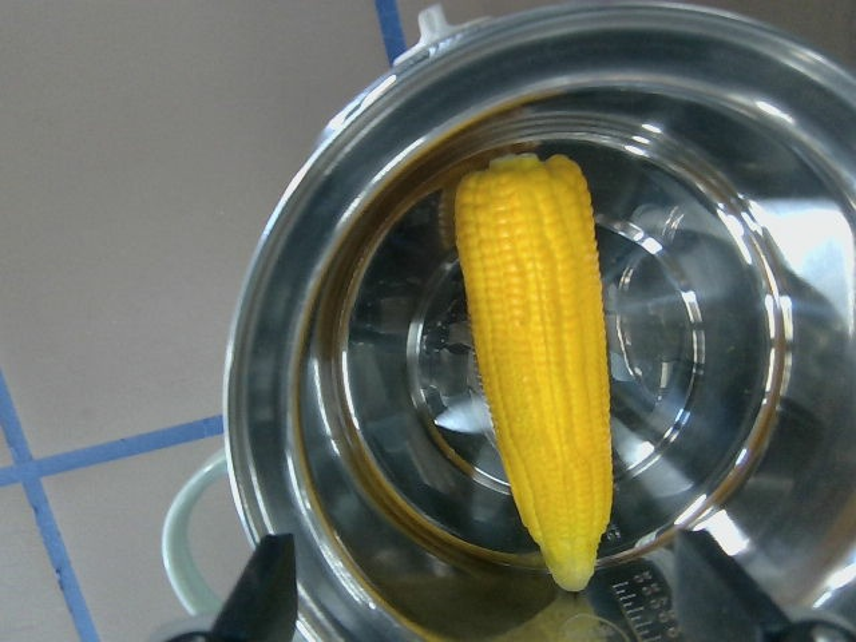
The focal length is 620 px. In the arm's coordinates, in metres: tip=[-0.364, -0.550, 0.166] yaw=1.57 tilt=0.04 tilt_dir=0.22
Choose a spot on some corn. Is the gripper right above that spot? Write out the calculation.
Corn: pixel (524, 220)
Where the gripper would land: (456, 406)
Gap right in the picture ≈ 0.022 m
Gap up in the picture ≈ 0.085 m
Picture right, in the arm's axes = (cos(yaw), sin(yaw)) = (cos(1.57), sin(1.57)) = (0.001, 1.000)
Picture up, in the arm's axes = (-sin(yaw), cos(yaw)) = (-1.000, 0.001)
Move = gap right · picture right + gap up · picture up = 0.022 · (0.001, 1.000) + 0.085 · (-1.000, 0.001) = (-0.085, 0.022) m
New position = tip + move = (-0.364, -0.550) + (-0.085, 0.022) = (-0.449, -0.528) m
Distance to move = √((-0.085)² + 0.022²) = 0.088 m
Lined up (within 0.02 m)? 0.088 ≥ 0.02, so no
